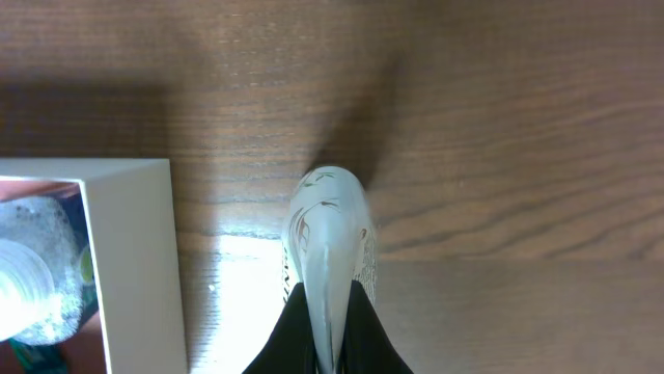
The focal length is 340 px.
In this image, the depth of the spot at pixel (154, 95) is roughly 9.6 inches.
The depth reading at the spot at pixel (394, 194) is 10.1 inches.
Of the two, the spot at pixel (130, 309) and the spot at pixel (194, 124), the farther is the spot at pixel (194, 124).
